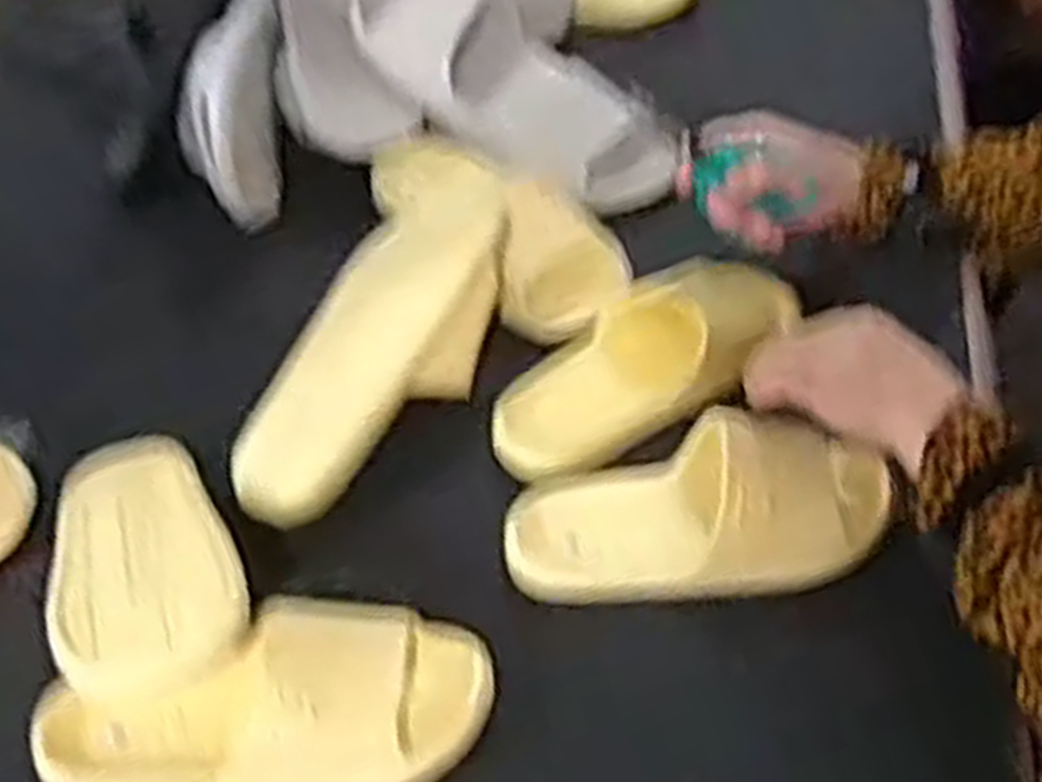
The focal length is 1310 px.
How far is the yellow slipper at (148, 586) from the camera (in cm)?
77.7
